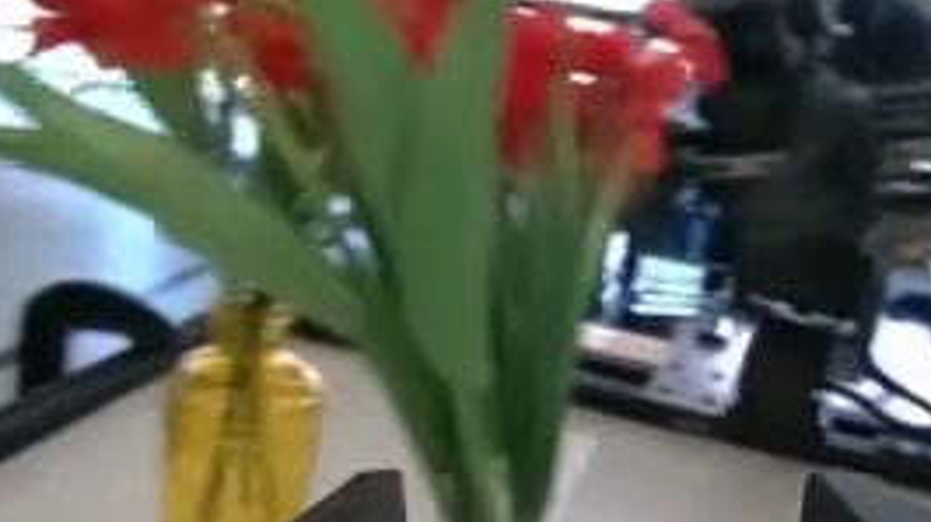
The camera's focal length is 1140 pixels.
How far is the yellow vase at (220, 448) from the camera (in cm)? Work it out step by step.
Physical span ≈ 6.4 cm
Endpoints: (161, 445), (318, 455)
Span in the image = √((318 - 161)² + (455 - 445)²) = 157 px
Distance from the camera = focal length × physical span / span in the image = 1140 × 6.4 / 157 = 46.5 cm
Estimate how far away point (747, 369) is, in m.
0.734
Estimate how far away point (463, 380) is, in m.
0.279
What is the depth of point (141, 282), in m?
3.377
